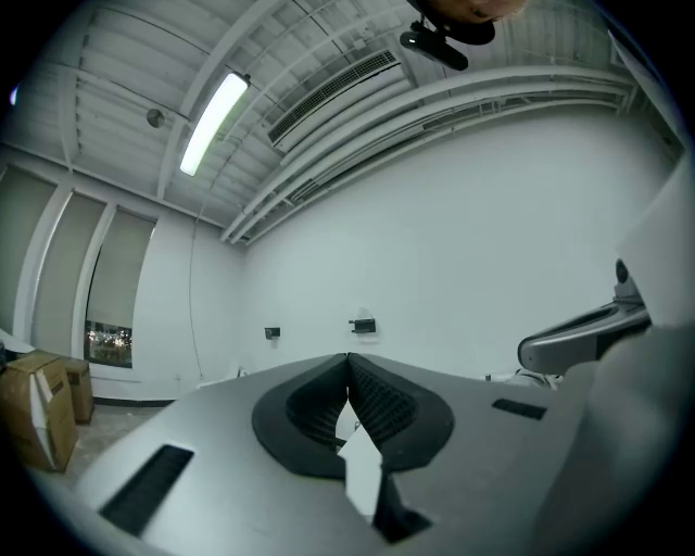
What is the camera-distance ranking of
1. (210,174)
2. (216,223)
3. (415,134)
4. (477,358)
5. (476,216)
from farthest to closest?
(216,223) → (210,174) → (415,134) → (476,216) → (477,358)

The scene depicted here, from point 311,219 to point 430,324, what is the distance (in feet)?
5.240

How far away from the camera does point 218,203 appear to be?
2.047m

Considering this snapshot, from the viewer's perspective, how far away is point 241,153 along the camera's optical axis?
142.3 centimetres

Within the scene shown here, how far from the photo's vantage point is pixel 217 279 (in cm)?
219.6

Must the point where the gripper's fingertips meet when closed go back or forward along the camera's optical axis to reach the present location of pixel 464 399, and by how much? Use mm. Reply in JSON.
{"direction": "back", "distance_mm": 67}

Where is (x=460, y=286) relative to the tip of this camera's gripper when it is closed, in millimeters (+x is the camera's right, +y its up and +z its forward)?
(692, -15, 769)

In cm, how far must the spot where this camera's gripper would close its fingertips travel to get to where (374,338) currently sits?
110.2

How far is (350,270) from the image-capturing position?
1.360 m

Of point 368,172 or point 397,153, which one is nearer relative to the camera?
point 397,153

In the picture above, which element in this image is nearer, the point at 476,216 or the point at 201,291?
the point at 476,216

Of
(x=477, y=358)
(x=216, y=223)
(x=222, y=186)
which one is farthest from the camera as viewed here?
(x=216, y=223)

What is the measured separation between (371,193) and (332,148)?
1.988ft

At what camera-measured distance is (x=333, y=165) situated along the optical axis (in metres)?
1.514

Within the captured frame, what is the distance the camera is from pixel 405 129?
1157 mm

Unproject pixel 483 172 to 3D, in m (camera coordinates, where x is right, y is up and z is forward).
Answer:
(1.035, 0.775, 0.893)

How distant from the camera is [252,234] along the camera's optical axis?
2.711 m

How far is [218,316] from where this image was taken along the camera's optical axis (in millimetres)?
2064

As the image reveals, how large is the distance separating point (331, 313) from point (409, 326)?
2.136 ft

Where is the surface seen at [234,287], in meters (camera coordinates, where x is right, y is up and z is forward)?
(-1.841, -0.202, 2.393)

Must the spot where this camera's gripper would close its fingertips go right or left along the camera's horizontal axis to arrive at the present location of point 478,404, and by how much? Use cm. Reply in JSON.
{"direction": "right", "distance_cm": 4.3}

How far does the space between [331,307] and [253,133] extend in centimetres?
194.0

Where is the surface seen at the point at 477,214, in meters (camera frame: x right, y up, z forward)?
(0.881, 0.407, 0.891)

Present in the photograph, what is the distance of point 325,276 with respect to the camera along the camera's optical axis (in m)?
1.503

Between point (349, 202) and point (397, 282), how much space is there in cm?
95.4

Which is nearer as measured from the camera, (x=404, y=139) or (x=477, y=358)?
(x=477, y=358)

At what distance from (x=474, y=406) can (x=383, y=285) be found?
1149mm
